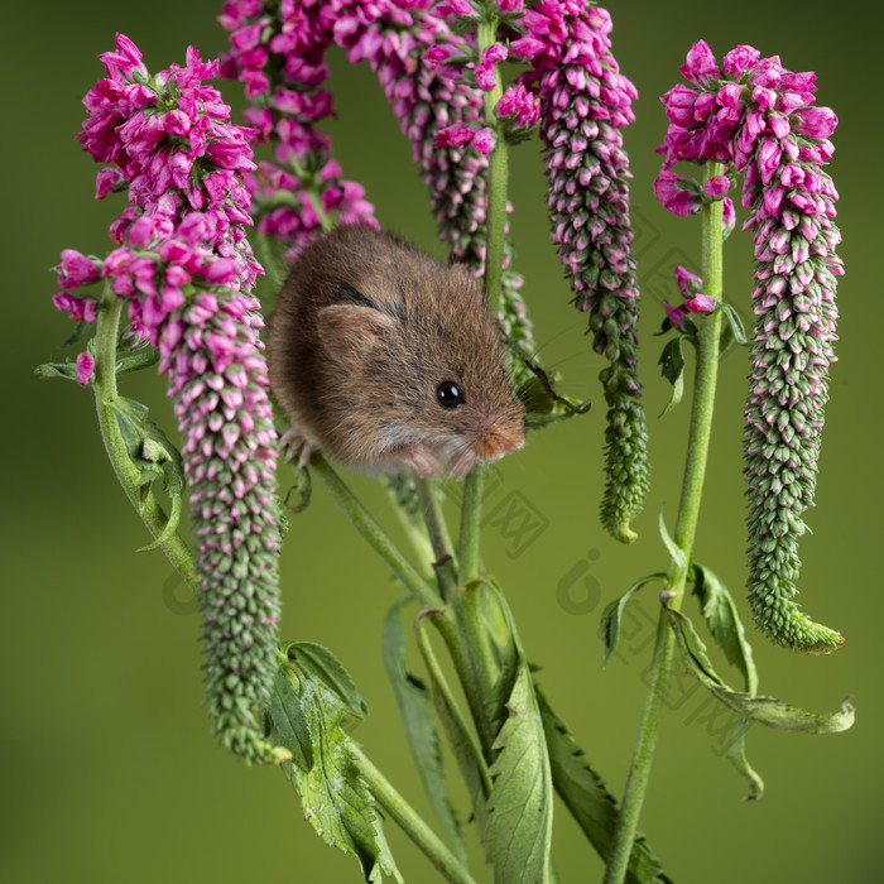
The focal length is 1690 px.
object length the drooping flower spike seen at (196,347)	10.5 centimetres
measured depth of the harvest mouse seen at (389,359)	30.2 centimetres
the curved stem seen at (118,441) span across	0.3 centimetres
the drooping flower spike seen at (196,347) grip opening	2.5 centimetres
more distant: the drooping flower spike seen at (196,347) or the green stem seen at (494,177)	the green stem
